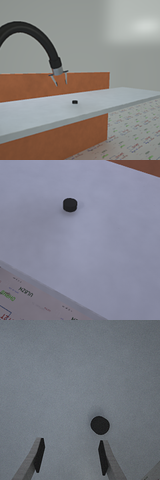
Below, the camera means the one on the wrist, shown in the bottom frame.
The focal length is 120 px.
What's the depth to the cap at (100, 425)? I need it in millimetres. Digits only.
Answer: 245
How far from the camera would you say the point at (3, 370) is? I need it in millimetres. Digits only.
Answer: 193
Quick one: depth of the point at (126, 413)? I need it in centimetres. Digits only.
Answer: 28.1
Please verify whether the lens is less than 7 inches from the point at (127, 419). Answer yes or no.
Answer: No
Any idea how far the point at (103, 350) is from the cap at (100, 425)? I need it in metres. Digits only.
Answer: 0.151
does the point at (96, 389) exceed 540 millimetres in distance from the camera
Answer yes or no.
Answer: No
